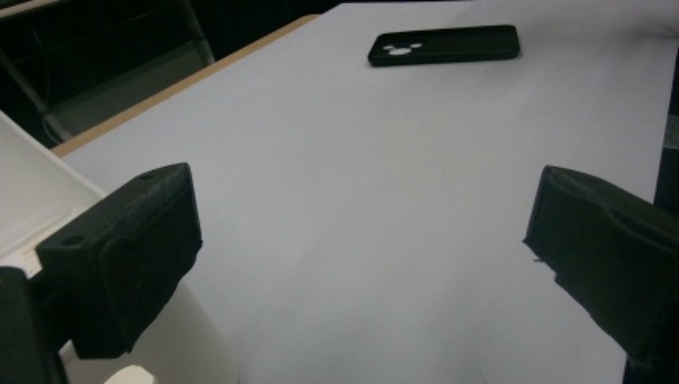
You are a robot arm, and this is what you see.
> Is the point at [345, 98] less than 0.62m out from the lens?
Yes
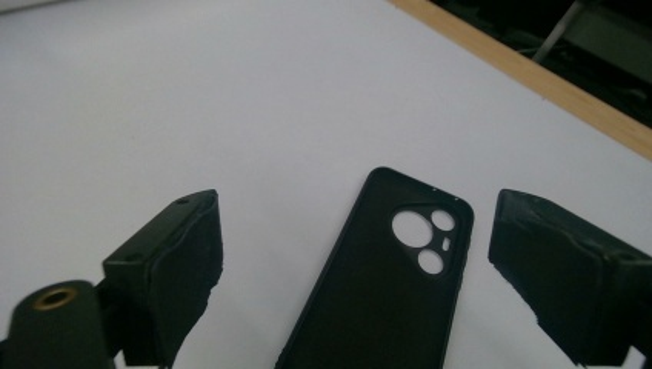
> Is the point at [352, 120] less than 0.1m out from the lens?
No
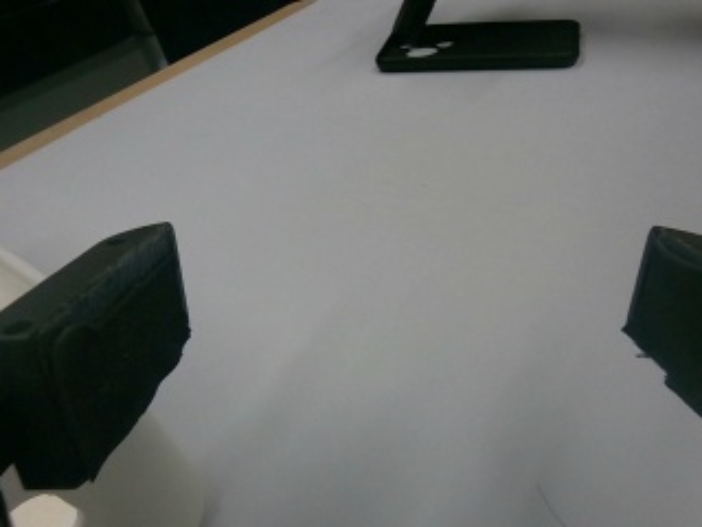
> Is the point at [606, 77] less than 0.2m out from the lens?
No
